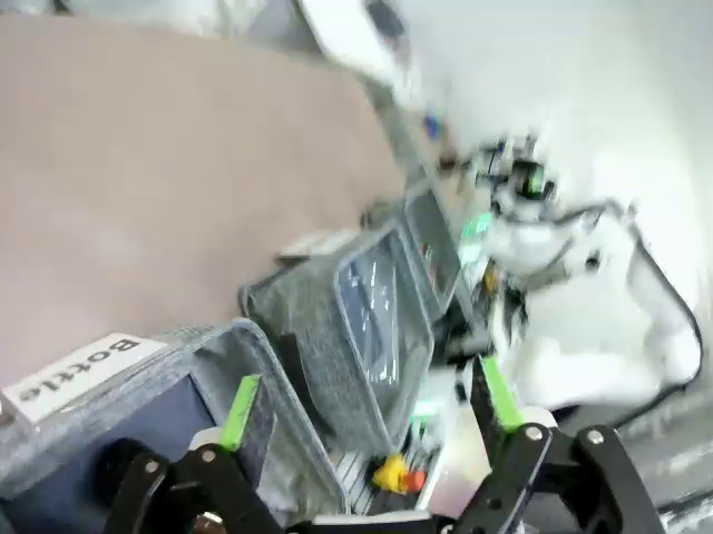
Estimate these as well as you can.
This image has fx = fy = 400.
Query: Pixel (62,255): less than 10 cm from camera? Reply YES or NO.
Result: NO
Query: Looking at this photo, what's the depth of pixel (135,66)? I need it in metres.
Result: 0.359 m
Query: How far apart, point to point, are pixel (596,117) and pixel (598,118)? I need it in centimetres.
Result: 2.2 cm
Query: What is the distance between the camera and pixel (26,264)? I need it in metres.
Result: 0.224 m
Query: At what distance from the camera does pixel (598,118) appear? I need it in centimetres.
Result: 281.2 cm
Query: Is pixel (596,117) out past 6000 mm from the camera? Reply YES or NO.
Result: NO
